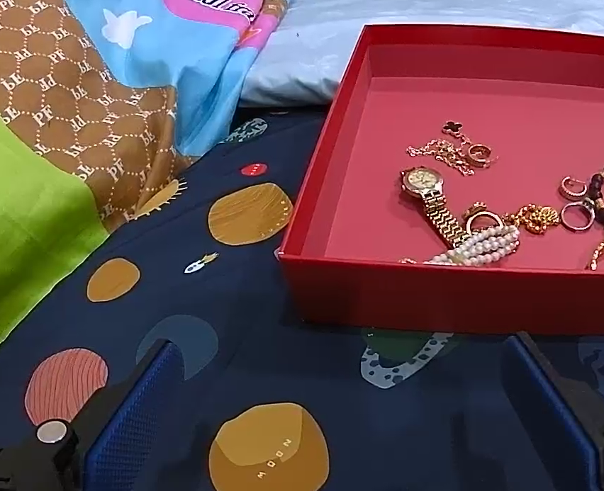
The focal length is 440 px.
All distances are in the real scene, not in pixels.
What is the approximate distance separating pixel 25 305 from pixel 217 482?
0.173 metres

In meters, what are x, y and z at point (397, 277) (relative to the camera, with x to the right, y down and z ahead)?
(0.035, 0.012, 0.157)

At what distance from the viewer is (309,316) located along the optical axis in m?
0.192

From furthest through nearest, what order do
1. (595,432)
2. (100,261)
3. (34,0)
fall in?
(34,0), (100,261), (595,432)

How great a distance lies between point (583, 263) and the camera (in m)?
0.186

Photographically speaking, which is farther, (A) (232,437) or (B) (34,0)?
(B) (34,0)

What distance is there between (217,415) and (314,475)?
0.047m

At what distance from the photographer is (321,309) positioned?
185 mm

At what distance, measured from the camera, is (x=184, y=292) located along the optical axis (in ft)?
0.742

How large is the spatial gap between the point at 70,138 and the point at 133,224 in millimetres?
85

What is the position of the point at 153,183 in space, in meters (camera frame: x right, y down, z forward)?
(-0.115, -0.046, 0.321)

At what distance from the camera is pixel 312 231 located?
204 millimetres

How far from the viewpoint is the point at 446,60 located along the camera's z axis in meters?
0.315

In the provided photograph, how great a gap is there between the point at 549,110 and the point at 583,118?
0.091ft

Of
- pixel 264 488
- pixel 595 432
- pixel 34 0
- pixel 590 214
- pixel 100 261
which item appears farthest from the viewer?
pixel 34 0

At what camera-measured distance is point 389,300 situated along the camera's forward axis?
16.8cm

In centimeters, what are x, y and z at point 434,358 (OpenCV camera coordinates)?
(5.3, 4.7, 16.9)

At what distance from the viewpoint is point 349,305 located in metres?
0.178

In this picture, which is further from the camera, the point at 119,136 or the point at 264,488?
the point at 119,136

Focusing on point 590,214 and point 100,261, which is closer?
point 590,214

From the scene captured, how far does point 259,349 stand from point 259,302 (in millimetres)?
30

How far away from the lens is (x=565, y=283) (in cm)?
13.7

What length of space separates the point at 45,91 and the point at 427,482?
0.343m
